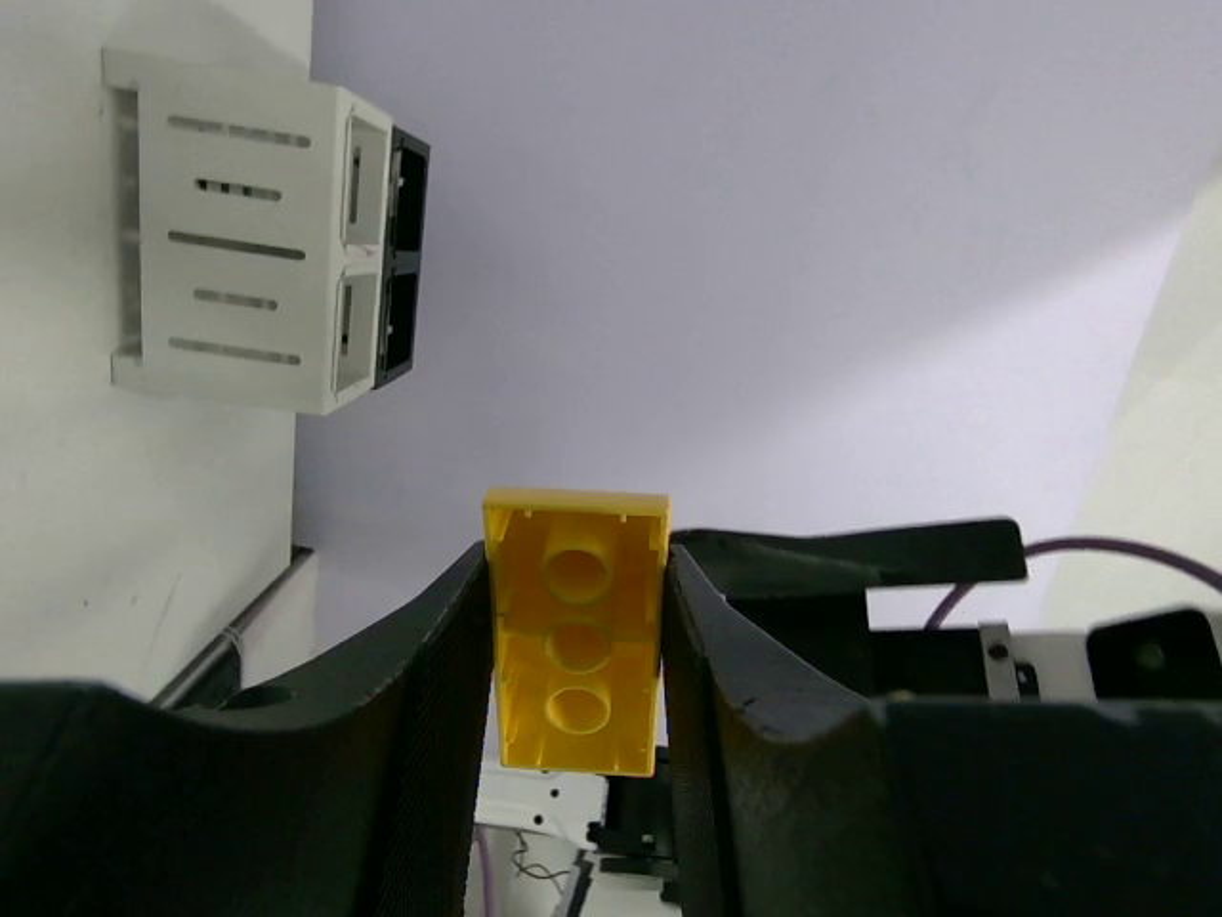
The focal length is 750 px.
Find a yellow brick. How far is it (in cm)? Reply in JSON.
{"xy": [575, 554], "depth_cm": 13.1}
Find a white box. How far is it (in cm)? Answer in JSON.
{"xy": [256, 172], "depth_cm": 41.7}
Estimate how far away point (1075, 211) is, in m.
0.73
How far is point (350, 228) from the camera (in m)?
0.51
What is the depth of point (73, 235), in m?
0.40
